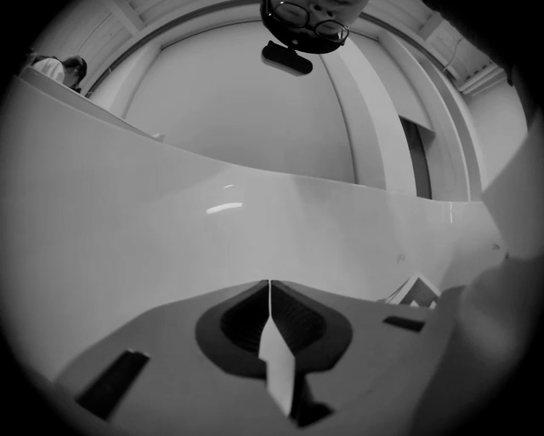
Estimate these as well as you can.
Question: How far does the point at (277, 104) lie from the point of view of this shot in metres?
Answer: roughly 0.489 meters

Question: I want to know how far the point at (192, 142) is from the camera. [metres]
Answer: roughly 0.483 meters

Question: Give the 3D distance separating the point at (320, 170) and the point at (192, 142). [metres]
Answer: roughly 0.593 meters

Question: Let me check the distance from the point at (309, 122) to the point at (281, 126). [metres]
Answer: roughly 0.136 meters

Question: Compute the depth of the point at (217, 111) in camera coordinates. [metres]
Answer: roughly 0.480 meters

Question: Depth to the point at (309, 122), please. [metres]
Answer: roughly 0.501 meters

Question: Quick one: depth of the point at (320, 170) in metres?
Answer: roughly 0.514 meters

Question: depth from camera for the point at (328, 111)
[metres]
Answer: roughly 0.500 meters

